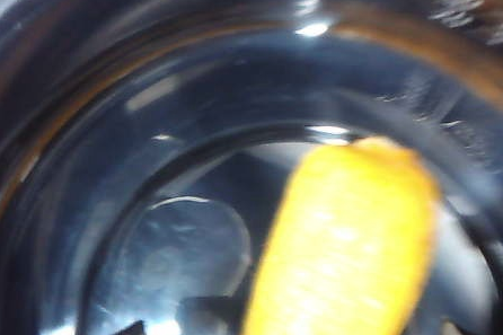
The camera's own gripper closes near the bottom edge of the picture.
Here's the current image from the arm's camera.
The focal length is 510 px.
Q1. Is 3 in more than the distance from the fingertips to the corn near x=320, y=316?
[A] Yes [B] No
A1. A

